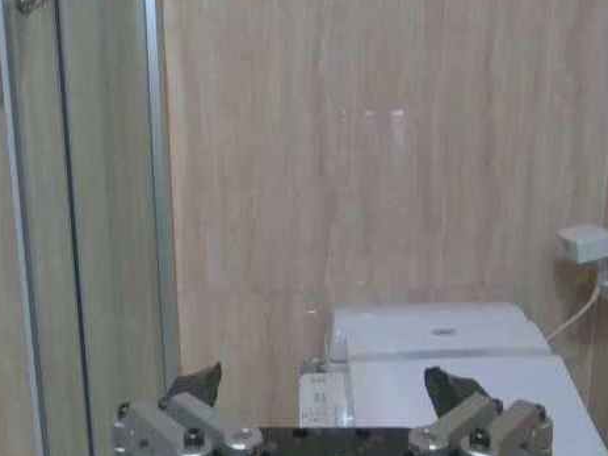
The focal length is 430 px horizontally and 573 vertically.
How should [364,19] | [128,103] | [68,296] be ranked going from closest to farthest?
[68,296]
[128,103]
[364,19]

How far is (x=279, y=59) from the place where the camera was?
100.9 cm

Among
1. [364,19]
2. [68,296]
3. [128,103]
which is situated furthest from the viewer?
[364,19]

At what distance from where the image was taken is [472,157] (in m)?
1.047

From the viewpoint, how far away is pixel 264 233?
41.80 inches

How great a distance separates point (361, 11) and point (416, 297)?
541 mm

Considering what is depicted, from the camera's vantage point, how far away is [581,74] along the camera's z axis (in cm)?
102.1

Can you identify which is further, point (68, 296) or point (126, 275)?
point (126, 275)

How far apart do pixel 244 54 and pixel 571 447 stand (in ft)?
2.834

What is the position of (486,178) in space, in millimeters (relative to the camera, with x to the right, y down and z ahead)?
(451, -93, 1054)

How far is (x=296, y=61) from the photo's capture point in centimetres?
100.9

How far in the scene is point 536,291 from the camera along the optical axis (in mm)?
1093

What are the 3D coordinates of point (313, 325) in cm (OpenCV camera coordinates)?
(2.2, 18.5, 108.6)

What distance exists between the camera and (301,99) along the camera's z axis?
1.023 m

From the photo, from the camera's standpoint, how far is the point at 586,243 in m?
0.955

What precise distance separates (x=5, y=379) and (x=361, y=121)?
1.018m

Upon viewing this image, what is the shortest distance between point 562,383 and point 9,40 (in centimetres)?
101.2

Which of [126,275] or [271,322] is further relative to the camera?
[271,322]

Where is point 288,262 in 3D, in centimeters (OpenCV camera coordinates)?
(-4.1, 6.4, 106.9)

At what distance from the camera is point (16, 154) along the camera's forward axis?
668 millimetres

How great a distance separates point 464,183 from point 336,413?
1.812 ft

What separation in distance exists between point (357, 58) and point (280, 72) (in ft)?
0.604
